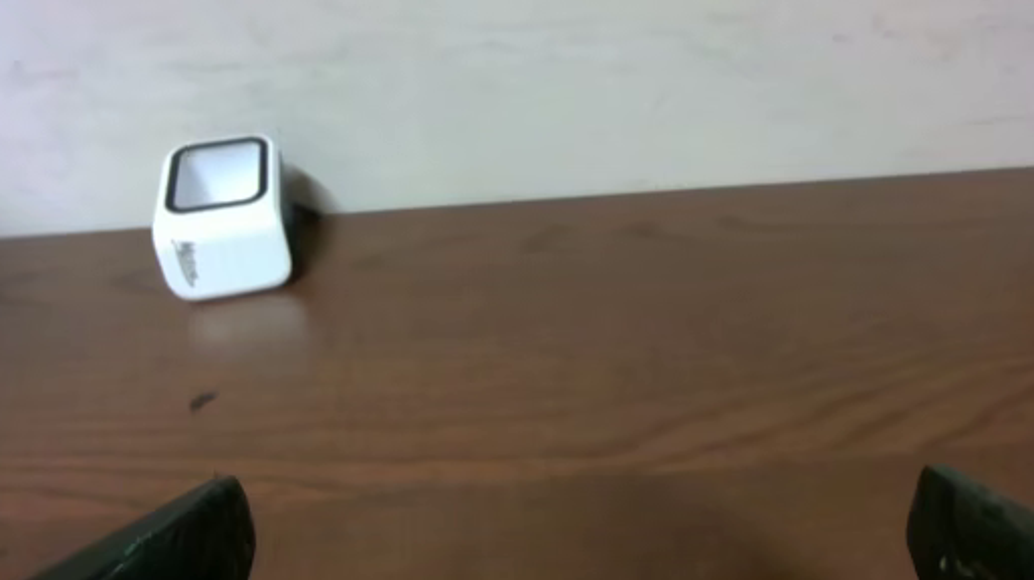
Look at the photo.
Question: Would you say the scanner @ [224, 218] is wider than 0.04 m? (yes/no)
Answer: Yes.

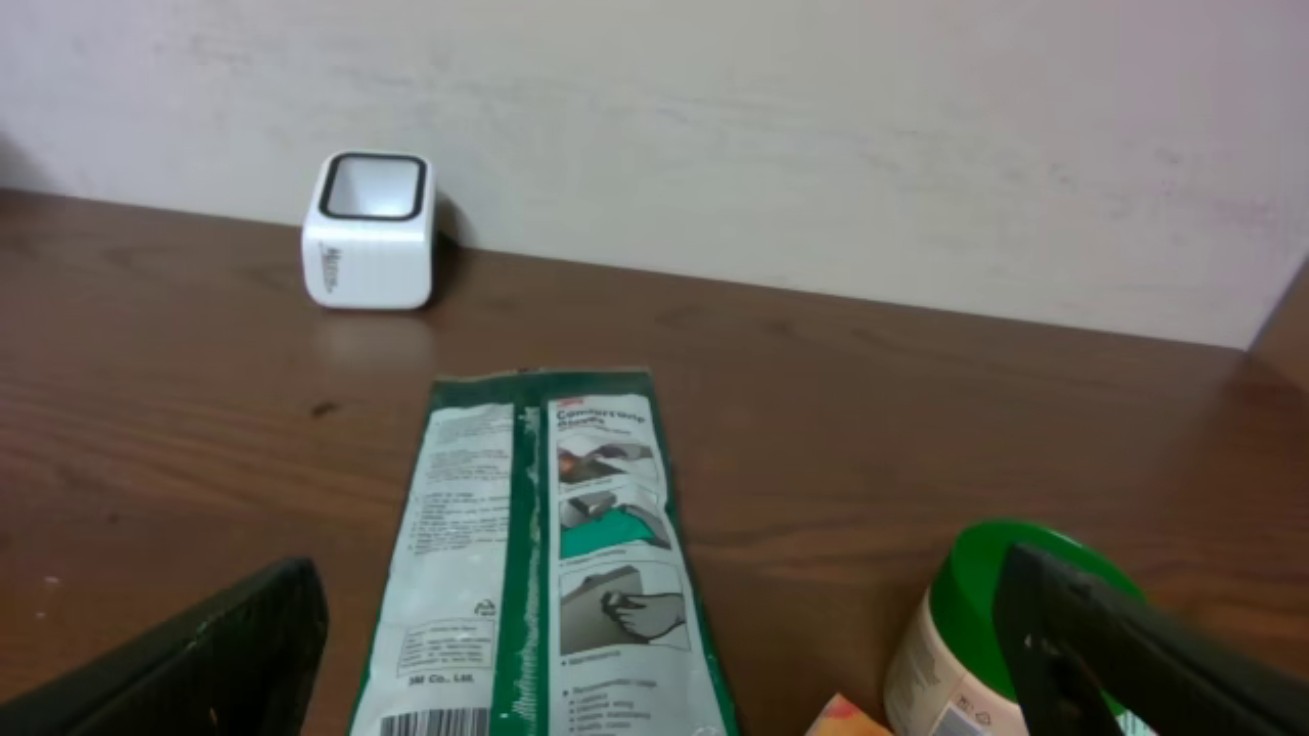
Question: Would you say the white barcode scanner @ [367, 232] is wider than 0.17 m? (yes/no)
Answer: No.

